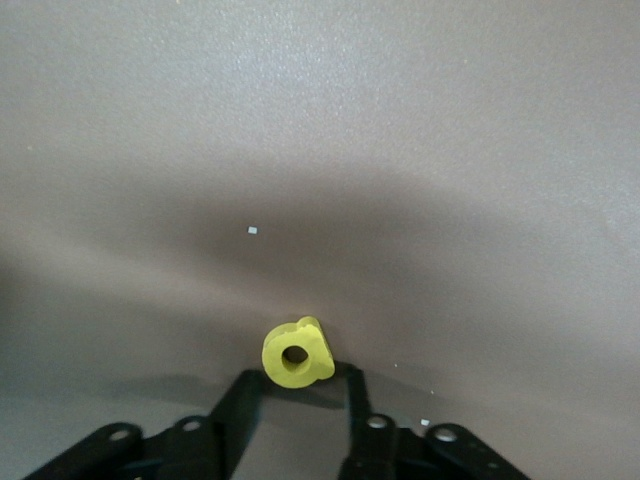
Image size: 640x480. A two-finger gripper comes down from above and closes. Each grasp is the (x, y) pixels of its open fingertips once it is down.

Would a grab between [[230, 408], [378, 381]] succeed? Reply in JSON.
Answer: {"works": false, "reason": "slips"}

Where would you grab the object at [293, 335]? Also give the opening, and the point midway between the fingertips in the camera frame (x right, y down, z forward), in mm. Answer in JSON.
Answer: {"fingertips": [[241, 371], [354, 329]], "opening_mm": 47, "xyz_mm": [-10, 41, 150]}

